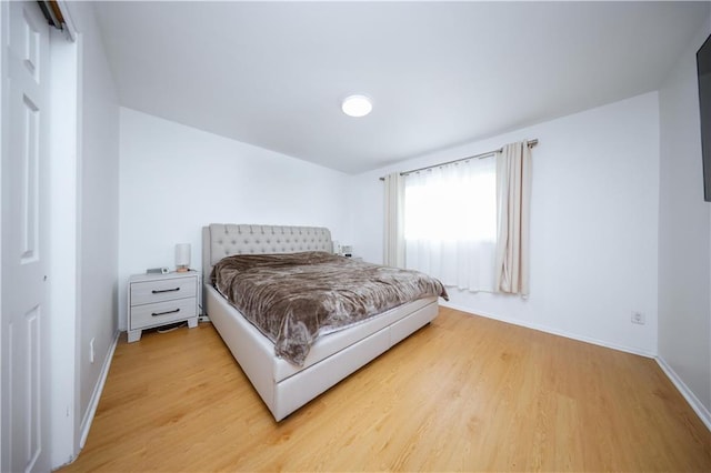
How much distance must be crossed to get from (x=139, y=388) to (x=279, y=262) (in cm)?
157

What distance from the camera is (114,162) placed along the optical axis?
2.08m

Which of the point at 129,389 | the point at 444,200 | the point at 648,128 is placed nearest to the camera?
the point at 129,389

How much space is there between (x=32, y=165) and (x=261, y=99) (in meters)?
1.70

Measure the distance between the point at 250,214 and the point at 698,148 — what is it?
4.29 m

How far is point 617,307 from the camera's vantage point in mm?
2146

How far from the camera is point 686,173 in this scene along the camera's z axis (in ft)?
5.29

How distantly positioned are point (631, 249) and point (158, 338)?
185 inches

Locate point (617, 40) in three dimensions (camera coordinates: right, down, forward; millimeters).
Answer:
(1774, -1329, 1482)

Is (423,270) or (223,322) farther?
(423,270)

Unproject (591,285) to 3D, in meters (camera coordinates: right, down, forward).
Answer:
(2.45, 0.51, 2.27)

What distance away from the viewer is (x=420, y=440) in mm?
1165

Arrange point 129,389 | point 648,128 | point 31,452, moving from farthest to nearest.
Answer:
point 648,128
point 129,389
point 31,452

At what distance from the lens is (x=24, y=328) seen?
0.80 metres

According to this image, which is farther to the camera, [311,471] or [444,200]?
[444,200]

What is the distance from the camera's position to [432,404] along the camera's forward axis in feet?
4.63

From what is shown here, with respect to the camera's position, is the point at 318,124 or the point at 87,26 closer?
the point at 87,26

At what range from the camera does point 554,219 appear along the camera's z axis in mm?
2469

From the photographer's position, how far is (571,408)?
1392 mm

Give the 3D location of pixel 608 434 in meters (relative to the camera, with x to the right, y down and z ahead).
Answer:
(1.40, 1.10, 1.21)

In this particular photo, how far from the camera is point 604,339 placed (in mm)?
2193

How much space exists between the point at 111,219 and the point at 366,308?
7.89ft

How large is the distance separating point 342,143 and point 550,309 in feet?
10.8
